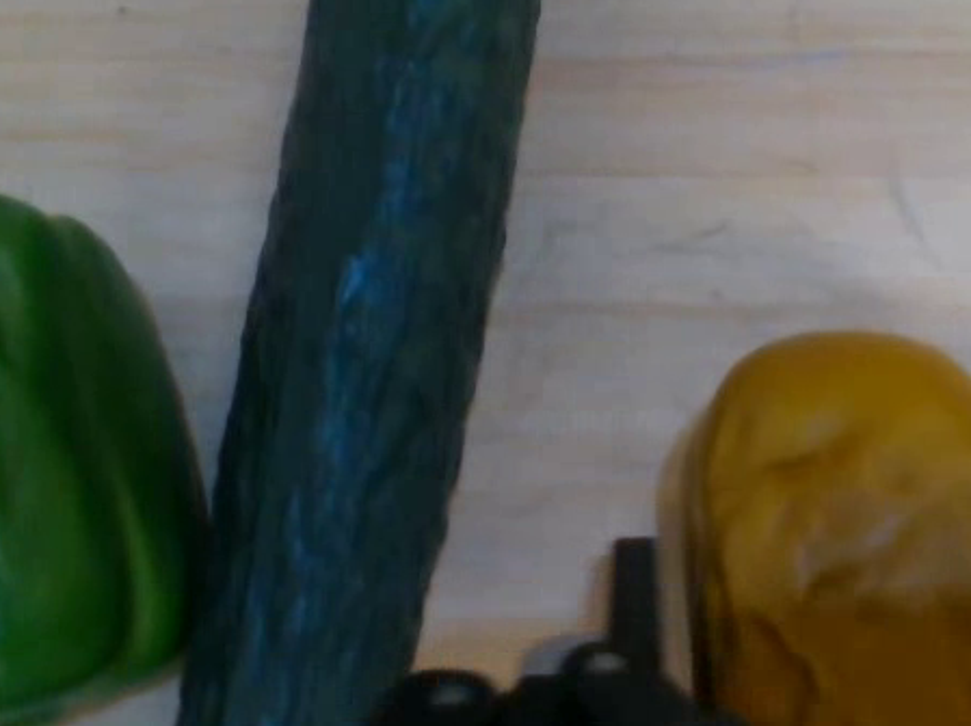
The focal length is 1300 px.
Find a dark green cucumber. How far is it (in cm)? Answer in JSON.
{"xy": [377, 398], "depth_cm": 20.3}
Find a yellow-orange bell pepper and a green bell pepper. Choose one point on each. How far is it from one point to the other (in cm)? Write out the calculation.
Yellow-orange bell pepper: at (872, 549), depth ≈ 17.3 cm
Green bell pepper: at (29, 506), depth ≈ 18.7 cm
Gap in the image plane ≈ 11.7 cm
Depth gap = 18.7 - 17.3 = 1.4 cm
Straight-line distance = √(gap in the image plane² + depth gap²) = √(11.7² + 1.4²) = 11.8 cm
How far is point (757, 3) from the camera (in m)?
0.25
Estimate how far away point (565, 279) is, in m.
0.24
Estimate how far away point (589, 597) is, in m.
0.23
